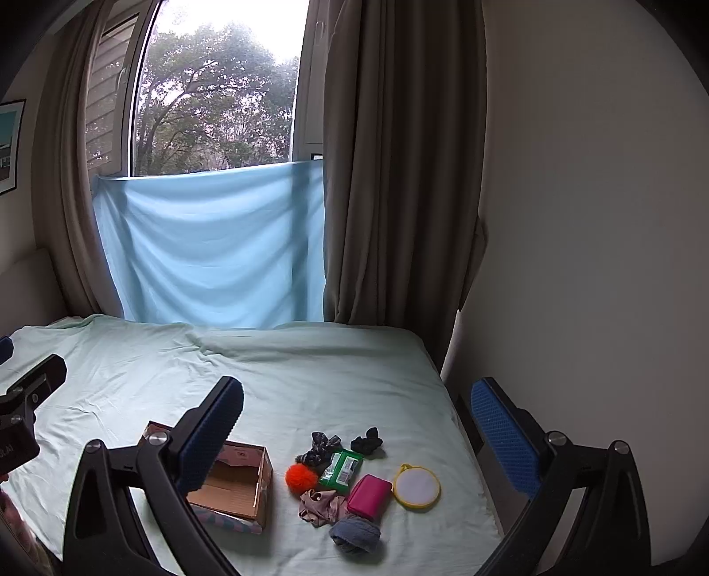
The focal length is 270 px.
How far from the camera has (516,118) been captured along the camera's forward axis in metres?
0.574

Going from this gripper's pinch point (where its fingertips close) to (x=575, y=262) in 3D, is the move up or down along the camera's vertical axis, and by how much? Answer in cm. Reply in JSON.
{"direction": "up", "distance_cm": 12.6}

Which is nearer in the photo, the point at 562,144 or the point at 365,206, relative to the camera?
the point at 562,144

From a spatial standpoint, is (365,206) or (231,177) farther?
(231,177)

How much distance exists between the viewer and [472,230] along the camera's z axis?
86.2 centimetres

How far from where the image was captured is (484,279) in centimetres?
86.1

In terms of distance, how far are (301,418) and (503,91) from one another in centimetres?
118.3

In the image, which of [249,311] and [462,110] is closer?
[462,110]

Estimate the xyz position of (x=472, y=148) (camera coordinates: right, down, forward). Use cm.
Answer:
(39.5, -52.4, 75.9)

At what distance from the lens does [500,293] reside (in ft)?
2.521

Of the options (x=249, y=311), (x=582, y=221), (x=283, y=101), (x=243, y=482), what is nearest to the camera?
(x=582, y=221)

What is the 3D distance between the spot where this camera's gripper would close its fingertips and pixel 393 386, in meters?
0.693

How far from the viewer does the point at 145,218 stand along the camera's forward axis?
934 mm

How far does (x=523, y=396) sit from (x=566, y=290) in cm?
31.4

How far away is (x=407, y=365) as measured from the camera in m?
0.851

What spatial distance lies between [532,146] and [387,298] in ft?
2.502

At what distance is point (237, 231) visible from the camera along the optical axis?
104.0 centimetres

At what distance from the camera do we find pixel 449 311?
3.361ft

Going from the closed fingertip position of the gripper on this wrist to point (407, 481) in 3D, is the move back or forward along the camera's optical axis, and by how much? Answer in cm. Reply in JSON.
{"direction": "forward", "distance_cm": 37.4}

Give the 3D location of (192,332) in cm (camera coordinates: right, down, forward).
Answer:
(-62.4, 11.4, 90.4)

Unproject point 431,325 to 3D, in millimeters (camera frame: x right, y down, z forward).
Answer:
(317, 97, 1116)

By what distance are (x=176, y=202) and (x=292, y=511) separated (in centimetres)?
119.7

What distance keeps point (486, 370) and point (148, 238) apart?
152.4 cm

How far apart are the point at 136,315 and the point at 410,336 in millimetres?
1425

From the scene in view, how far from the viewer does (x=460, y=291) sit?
0.968 meters

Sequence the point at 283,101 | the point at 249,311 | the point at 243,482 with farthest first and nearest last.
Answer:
the point at 249,311, the point at 283,101, the point at 243,482

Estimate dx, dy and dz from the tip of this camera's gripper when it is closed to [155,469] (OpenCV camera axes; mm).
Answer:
(-57, 10, -80)
